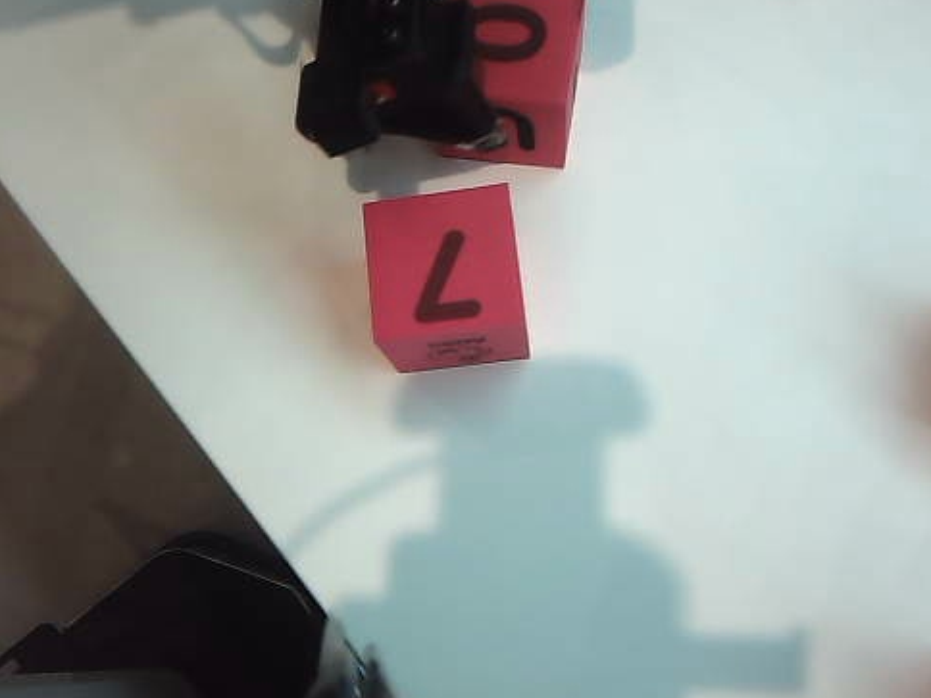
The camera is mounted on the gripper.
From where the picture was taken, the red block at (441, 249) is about 29.2 centimeters away.
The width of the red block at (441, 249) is 5.0 centimeters.
